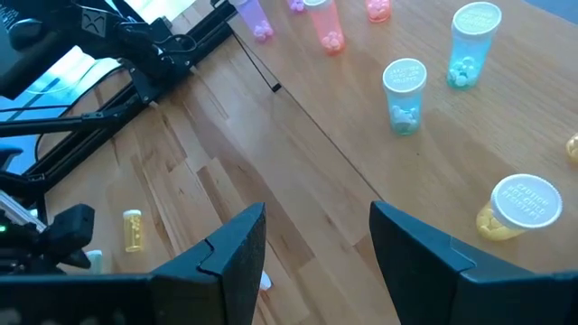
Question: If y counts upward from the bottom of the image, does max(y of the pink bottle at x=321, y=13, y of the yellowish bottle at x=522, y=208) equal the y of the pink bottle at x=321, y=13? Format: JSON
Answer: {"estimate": "yes"}

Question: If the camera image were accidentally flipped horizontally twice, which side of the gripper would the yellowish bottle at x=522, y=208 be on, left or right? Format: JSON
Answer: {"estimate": "right"}

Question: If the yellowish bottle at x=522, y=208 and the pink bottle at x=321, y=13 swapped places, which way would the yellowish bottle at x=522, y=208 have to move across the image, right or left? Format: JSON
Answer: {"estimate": "left"}

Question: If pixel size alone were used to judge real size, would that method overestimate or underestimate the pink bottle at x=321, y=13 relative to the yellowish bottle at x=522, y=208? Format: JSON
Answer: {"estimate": "underestimate"}

